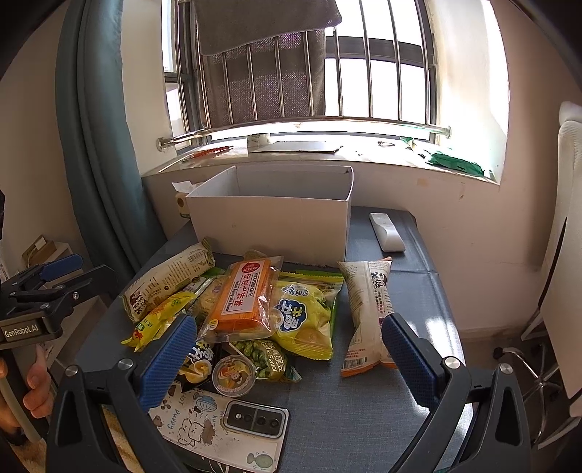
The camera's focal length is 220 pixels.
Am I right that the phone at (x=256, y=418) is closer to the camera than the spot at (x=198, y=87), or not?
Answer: yes
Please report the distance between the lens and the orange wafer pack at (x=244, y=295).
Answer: 24.7 cm
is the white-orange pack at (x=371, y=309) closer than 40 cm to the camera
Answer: yes
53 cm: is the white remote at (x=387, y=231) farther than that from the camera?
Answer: no
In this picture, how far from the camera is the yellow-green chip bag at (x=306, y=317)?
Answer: 22.7 cm
